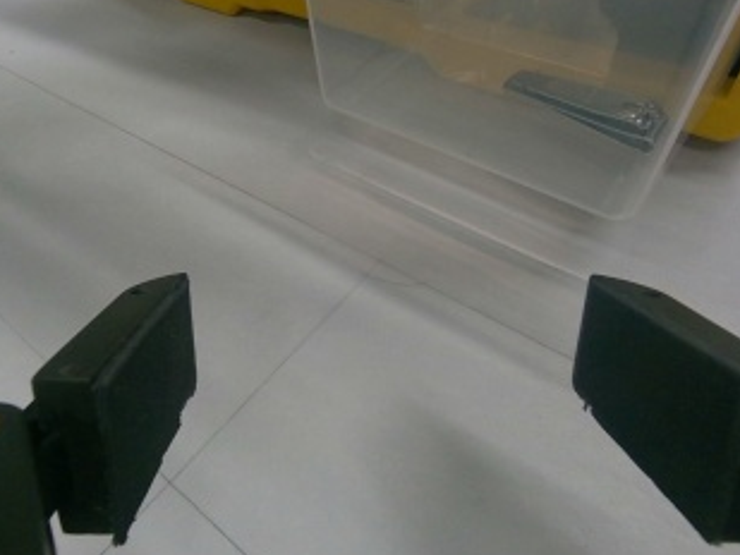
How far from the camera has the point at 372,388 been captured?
0.487 ft

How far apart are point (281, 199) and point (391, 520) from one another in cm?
12.2

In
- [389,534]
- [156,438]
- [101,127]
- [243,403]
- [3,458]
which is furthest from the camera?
[101,127]

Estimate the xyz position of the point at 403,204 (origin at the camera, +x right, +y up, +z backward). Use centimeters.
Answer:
(1.2, 2.7, -19.6)

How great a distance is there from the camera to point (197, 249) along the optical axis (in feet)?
0.610

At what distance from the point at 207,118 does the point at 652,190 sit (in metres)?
0.188

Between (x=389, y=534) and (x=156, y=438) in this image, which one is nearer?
(x=156, y=438)

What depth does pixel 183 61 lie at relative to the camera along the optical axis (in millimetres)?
274

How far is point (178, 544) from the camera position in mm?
124

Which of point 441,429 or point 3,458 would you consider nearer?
point 3,458

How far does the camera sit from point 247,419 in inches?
5.66

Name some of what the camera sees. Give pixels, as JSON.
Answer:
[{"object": "drawer", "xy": [499, 101]}]

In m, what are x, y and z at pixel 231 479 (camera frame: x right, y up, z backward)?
(-0.036, -0.053, -0.133)

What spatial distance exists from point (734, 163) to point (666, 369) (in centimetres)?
16.6

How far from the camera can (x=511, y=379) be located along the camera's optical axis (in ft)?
0.489

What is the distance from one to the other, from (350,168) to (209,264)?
2.71 inches

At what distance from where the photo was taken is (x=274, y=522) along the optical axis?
0.415 feet

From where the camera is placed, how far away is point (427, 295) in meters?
0.169
